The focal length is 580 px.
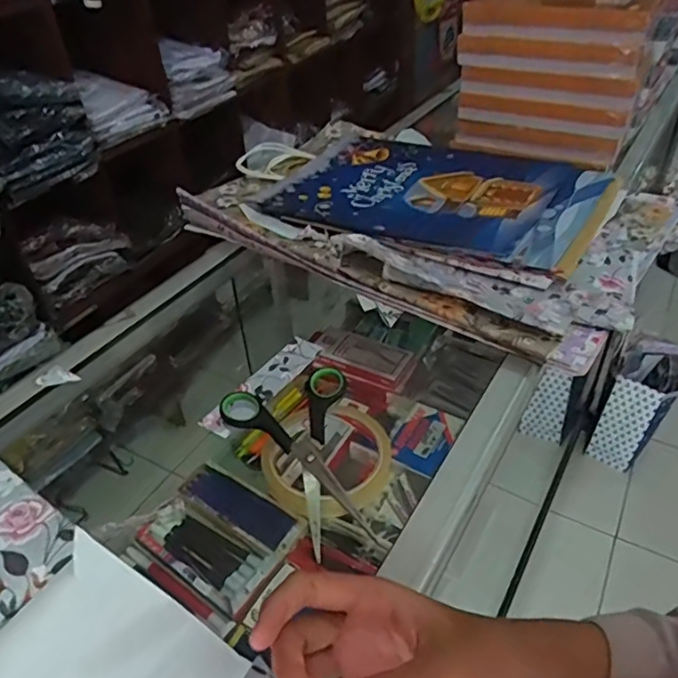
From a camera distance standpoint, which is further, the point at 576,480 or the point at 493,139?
the point at 576,480

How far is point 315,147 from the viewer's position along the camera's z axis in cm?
85.3

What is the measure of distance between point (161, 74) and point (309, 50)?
519mm

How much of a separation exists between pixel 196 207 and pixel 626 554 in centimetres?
140.0

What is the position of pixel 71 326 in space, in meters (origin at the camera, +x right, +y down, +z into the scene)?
(-0.636, -0.031, 1.377)

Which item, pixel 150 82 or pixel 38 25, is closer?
pixel 38 25

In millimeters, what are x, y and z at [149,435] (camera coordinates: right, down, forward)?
(-569, 291, 1744)

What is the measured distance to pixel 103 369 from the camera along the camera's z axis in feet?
4.935

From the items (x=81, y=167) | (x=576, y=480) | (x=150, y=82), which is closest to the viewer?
(x=81, y=167)

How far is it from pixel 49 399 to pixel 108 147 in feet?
1.991

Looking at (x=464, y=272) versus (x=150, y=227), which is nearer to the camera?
(x=464, y=272)

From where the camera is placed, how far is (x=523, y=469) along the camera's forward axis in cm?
178.7

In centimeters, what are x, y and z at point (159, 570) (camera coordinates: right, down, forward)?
(-18.3, 23.7, 59.2)

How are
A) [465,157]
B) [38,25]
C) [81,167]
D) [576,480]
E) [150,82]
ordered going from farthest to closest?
[576,480] > [150,82] > [81,167] > [38,25] > [465,157]

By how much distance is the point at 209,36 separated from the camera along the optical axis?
1.504 metres

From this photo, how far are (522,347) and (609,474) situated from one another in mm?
1424

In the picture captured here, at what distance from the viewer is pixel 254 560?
590 mm

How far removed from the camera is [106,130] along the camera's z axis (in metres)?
1.255

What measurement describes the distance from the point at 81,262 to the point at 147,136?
1.079 ft

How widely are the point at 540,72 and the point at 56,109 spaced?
2.994 ft

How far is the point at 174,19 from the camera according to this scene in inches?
63.36

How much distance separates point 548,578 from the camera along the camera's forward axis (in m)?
1.618

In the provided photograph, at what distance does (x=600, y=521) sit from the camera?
1752mm
